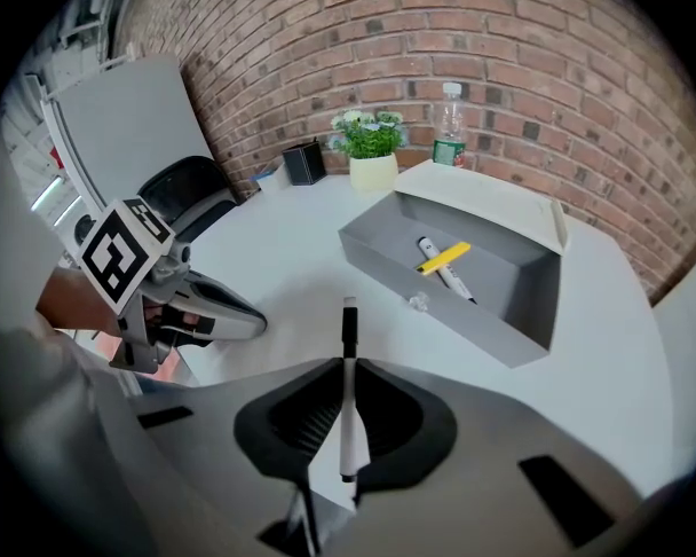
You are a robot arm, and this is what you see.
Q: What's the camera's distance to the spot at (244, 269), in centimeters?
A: 29.3 cm from the camera.
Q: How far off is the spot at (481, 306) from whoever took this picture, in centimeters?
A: 16.5 cm or so.
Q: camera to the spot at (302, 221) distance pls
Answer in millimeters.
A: 358 mm, roughly.
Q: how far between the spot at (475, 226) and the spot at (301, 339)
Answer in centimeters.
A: They're about 26.6 cm apart.
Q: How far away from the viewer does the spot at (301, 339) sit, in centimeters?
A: About 19.0 cm from the camera.
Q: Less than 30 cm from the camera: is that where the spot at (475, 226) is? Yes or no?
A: yes
